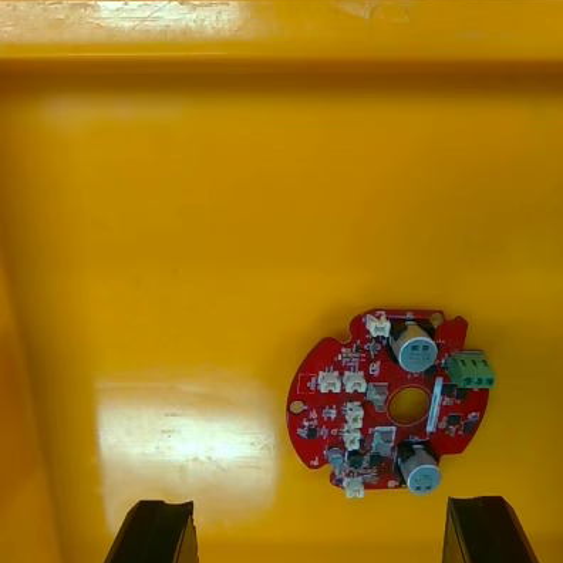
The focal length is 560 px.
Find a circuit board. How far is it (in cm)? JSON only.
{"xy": [394, 400], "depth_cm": 24.3}
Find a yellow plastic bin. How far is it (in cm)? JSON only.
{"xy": [213, 103], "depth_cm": 21.0}
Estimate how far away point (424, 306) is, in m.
0.239
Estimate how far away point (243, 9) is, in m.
0.143
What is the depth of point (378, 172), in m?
0.219
